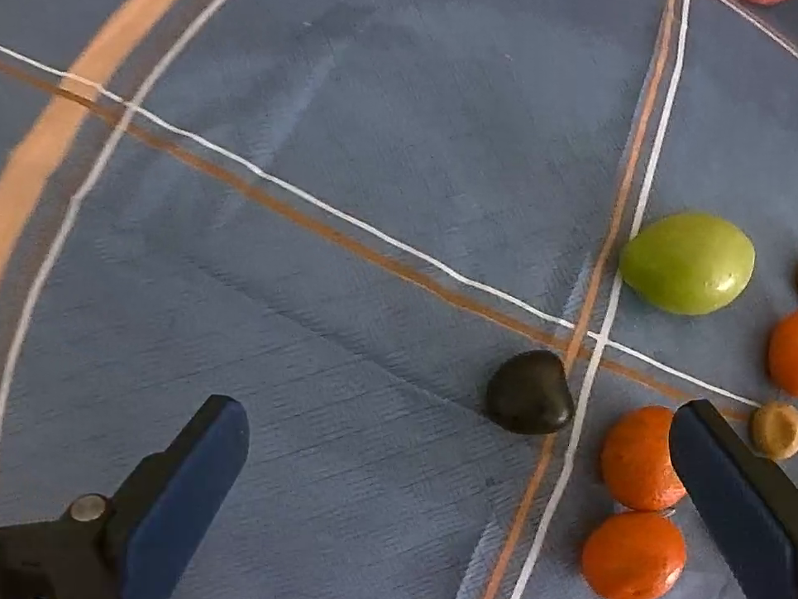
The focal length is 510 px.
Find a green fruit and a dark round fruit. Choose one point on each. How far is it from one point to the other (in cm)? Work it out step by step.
Green fruit: at (686, 263), depth ≈ 15.9 cm
Dark round fruit: at (526, 398), depth ≈ 14.7 cm
Offset in the image plane ≈ 6.9 cm
Depth offset = 15.9 - 14.7 = 1.2 cm
Total distance = √(offset in the image plane² + depth offset²) = √(6.9² + 1.2²) = 7.0 cm
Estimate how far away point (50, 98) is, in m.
0.151
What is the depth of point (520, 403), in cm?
14.7
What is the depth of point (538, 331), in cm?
17.0
